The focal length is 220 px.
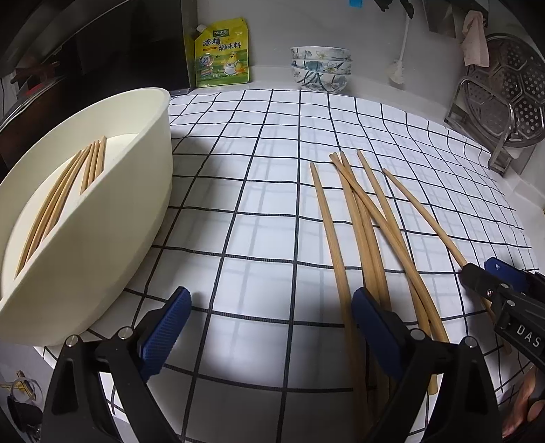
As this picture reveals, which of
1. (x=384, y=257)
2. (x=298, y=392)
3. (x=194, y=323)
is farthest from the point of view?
(x=384, y=257)

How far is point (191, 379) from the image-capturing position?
0.276ft

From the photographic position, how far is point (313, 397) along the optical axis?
0.081 metres

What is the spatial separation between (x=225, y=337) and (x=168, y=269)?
6.0cm

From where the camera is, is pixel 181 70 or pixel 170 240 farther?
pixel 181 70

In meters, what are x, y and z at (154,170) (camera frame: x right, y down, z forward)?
(-0.069, -0.031, 0.110)

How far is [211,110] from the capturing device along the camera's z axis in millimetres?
289

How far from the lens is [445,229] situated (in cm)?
15.8

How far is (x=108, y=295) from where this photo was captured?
9.2 centimetres

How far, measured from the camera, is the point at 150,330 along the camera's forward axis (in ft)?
0.218

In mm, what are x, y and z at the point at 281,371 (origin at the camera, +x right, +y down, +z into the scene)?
(5, 77, 91)

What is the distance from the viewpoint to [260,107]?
0.954 ft

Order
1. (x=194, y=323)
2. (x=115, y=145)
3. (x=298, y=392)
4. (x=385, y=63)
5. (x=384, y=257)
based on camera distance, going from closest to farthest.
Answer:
(x=298, y=392) < (x=194, y=323) < (x=384, y=257) < (x=115, y=145) < (x=385, y=63)

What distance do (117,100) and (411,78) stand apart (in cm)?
59.9

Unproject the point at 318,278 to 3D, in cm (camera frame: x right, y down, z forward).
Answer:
(2.9, 3.6, 12.8)

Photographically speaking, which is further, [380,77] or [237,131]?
[380,77]

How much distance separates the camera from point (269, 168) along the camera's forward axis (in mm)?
198

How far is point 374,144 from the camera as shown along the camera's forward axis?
242mm

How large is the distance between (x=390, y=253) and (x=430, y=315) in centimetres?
5.7

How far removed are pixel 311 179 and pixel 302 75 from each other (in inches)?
10.16

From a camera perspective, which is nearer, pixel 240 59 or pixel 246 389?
pixel 246 389

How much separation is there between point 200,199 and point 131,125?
0.154 metres

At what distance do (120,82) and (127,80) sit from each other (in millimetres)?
25
